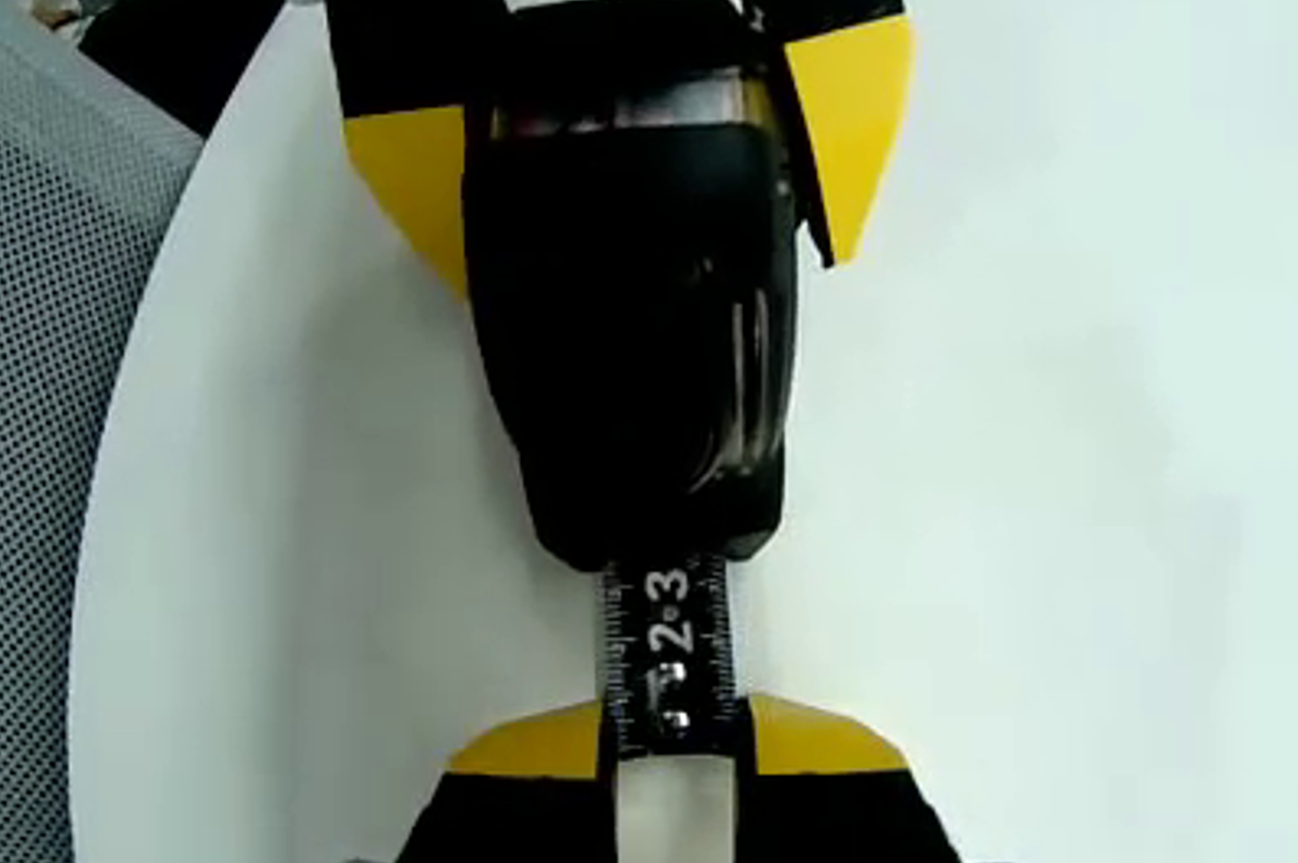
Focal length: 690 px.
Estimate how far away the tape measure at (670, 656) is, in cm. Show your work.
True span ≈ 2.3 cm
Endpoints: (604, 659), (732, 654)
Apparent span = sqrt((732 - 604)^2 + (659 - 654)^2) = 128 px
Depth = focal length * true span / apparent span = 690 * 2.3 / 128 = 12.4 cm
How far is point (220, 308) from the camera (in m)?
0.174
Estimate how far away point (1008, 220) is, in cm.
16.5
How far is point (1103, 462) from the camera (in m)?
0.135
